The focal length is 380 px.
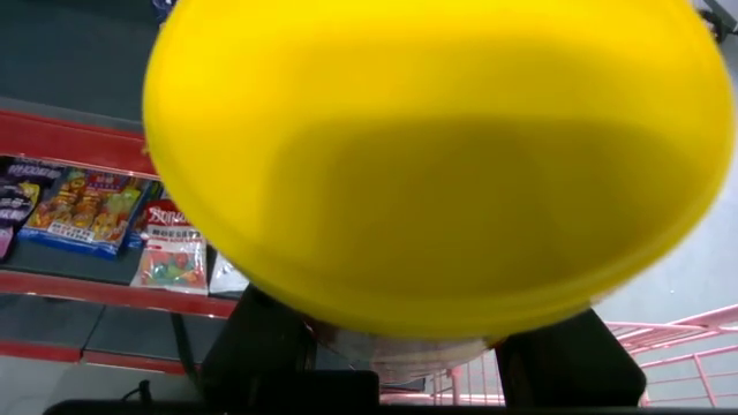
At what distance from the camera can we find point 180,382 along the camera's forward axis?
0.978 metres

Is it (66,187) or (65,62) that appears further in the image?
(66,187)

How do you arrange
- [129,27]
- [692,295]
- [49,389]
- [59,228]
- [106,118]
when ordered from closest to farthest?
[106,118] < [129,27] < [59,228] < [49,389] < [692,295]

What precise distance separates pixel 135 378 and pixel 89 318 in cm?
19.4

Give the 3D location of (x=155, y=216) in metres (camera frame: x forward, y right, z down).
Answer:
(0.696, -0.385, 0.017)

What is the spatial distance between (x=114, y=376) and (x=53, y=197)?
1.813 feet

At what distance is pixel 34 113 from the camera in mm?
311

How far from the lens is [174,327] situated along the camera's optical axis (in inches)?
38.66

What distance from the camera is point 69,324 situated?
96.0 cm

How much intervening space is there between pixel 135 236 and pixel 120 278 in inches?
3.00

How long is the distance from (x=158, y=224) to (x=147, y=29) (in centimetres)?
39.3

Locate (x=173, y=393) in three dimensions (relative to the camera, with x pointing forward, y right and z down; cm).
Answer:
(97.6, -49.4, 47.8)

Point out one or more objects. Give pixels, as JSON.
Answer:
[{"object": "held can", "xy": [438, 150]}]

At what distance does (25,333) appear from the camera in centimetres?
94.1

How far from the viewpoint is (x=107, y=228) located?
0.674 m

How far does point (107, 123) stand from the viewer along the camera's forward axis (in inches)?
12.47

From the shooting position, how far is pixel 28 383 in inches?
37.81

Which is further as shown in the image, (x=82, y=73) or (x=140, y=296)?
(x=140, y=296)
